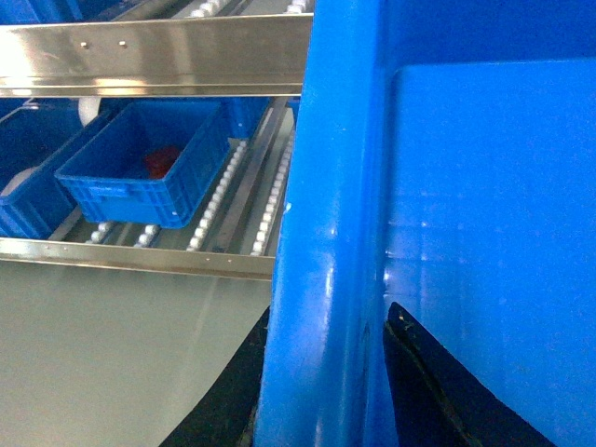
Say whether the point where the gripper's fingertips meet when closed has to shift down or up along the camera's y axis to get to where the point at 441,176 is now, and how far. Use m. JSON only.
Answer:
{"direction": "up", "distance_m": 0.057}

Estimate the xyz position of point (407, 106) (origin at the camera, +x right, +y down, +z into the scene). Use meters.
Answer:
(0.067, -0.083, 0.252)

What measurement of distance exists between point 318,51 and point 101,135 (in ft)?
3.89

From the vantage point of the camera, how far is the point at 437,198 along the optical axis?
23.8 centimetres

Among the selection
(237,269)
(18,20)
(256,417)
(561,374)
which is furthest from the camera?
(237,269)

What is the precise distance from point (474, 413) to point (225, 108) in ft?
3.99

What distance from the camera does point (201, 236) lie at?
3.285ft

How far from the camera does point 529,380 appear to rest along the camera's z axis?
7.68 inches

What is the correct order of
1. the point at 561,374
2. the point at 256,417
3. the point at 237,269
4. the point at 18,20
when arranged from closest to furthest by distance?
1. the point at 256,417
2. the point at 561,374
3. the point at 18,20
4. the point at 237,269

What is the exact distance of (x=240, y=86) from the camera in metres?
0.49

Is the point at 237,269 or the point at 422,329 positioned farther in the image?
the point at 237,269

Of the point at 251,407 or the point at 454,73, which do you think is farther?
the point at 454,73

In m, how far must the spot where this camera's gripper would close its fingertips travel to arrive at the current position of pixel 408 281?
0.12

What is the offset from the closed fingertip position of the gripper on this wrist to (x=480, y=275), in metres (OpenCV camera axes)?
(0.092, 0.004, 0.119)

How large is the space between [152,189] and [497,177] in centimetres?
84.5

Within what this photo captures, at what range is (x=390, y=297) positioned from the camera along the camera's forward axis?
0.20m

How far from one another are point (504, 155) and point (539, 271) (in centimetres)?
7.8

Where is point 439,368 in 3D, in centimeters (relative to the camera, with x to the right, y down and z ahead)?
(2.6, 2.7, 7.3)

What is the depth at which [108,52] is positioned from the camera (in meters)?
0.49

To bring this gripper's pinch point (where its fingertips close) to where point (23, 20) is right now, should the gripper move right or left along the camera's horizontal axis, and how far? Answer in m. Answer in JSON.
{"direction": "left", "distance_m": 0.431}

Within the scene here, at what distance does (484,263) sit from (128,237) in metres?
1.01

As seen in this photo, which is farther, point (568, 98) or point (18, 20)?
point (18, 20)

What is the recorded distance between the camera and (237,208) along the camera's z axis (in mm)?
1012

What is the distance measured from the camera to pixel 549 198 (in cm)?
23.1

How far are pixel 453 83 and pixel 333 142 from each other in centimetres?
21.3

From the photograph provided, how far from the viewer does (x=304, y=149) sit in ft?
0.27

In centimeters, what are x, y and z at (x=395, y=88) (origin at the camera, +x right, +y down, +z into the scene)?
(5.9, -9.5, 25.5)
